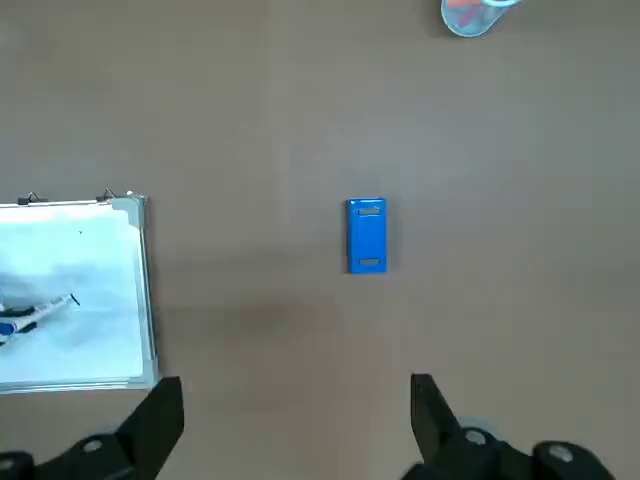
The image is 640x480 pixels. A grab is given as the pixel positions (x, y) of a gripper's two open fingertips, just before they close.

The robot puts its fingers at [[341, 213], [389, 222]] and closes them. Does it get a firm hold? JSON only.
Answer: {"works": true}

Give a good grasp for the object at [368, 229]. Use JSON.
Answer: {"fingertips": [[341, 235], [390, 234]]}

